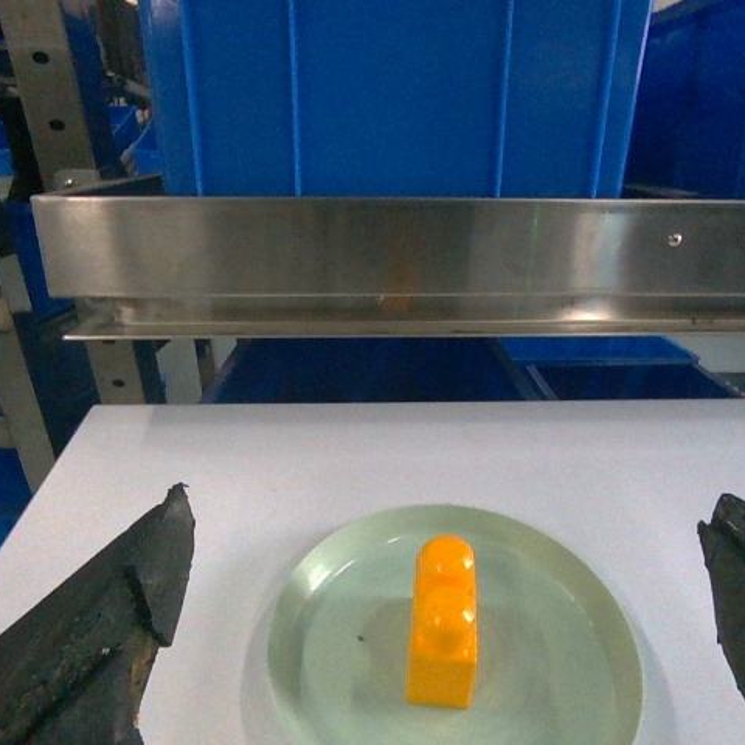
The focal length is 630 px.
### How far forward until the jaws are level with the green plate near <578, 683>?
4.4 in

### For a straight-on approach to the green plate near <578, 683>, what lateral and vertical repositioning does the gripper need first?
right 3.4 in, then down 8.3 in

